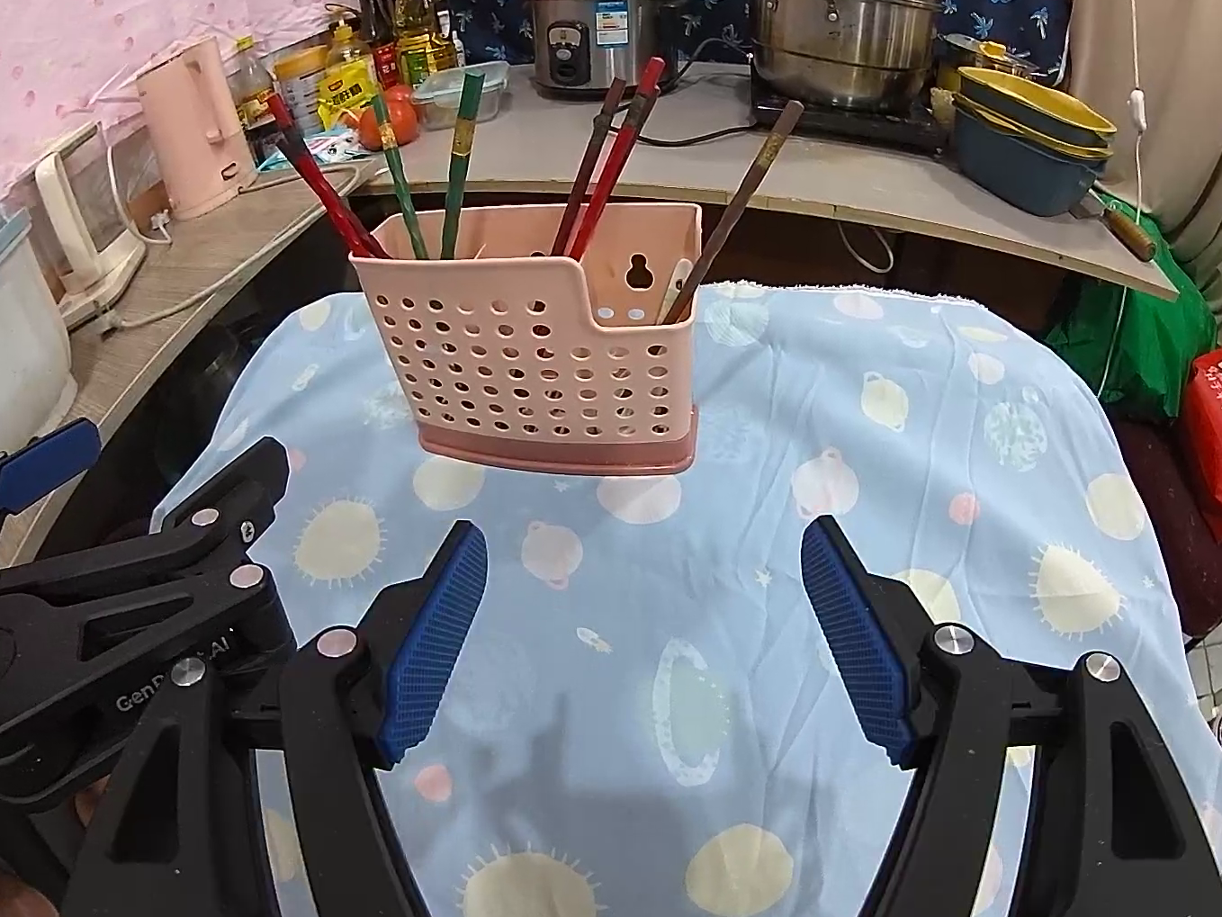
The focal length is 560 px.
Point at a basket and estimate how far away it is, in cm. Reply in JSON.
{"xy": [528, 359], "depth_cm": 28.4}
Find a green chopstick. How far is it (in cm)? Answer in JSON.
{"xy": [472, 83], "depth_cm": 18.4}
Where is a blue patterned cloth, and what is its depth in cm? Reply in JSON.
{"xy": [642, 766], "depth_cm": 21.3}
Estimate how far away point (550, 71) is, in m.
0.770
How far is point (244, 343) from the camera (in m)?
0.588
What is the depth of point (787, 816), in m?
0.189
